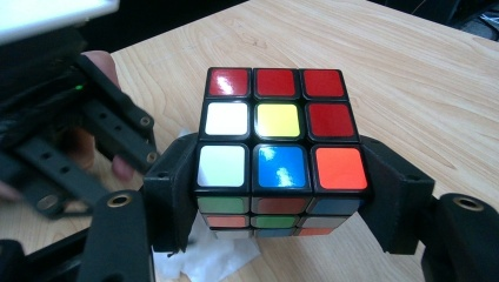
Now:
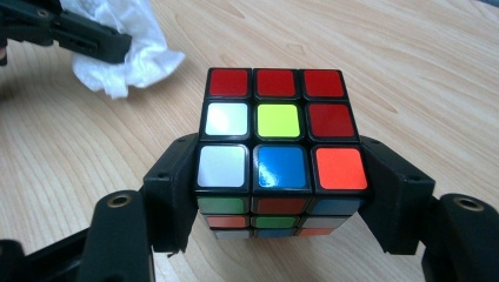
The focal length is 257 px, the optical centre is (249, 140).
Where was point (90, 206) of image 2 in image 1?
hidden
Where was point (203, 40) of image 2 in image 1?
hidden
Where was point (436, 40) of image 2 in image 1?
[496, 96]
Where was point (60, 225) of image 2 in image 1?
hidden
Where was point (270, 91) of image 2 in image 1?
moved
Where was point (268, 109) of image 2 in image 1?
moved
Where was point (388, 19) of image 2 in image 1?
[442, 74]
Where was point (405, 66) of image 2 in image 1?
[462, 121]
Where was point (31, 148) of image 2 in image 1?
hidden
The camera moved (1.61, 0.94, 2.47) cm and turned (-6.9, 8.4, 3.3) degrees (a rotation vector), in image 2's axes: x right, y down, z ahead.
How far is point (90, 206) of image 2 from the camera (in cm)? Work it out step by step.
Match in image 1: hidden, so can't triangulate
Estimated depth ≈ 16.1 cm
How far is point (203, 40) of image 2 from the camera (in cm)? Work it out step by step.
Match in image 1: hidden, so can't triangulate
Estimated depth ≈ 25.1 cm
